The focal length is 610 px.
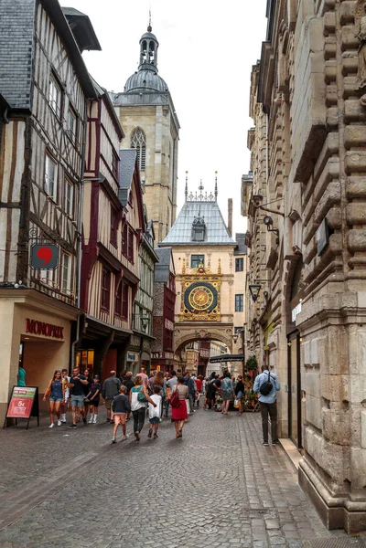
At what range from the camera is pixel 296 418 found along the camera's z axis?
1080 cm

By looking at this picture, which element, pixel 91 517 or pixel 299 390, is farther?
pixel 299 390

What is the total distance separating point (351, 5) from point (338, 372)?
3617 mm

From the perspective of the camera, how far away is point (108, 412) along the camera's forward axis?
17.0 metres

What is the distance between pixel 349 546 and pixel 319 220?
313cm

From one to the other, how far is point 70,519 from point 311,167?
4.49 metres

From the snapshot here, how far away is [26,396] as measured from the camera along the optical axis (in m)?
14.1

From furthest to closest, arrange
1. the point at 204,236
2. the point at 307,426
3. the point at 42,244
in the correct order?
the point at 204,236
the point at 42,244
the point at 307,426

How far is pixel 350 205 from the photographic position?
19.0 ft

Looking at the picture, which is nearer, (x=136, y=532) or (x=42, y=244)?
(x=136, y=532)

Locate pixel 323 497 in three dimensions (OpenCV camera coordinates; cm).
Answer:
(132, 211, 579)

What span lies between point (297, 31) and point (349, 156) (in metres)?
2.75

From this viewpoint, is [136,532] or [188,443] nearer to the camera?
[136,532]

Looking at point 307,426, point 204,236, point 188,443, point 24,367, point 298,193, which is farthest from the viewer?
point 204,236

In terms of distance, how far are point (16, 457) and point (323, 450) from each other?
5774 mm

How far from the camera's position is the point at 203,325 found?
49.9 meters

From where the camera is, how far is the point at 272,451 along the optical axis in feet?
35.9

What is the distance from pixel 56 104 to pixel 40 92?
171 cm

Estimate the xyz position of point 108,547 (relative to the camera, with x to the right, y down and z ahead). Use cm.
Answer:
(-62, 228, 510)

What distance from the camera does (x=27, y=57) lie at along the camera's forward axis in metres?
15.5

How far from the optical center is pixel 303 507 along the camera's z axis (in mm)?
6441

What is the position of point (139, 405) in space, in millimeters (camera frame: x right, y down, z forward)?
(-899, 2715, 12703)

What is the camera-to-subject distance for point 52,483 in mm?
7816
